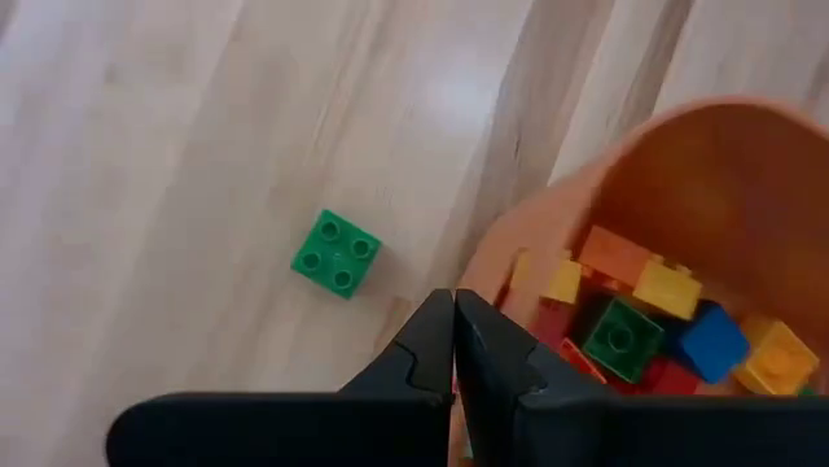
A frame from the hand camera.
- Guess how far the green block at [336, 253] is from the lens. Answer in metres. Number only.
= 0.194
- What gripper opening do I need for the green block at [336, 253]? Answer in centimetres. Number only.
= 3.2
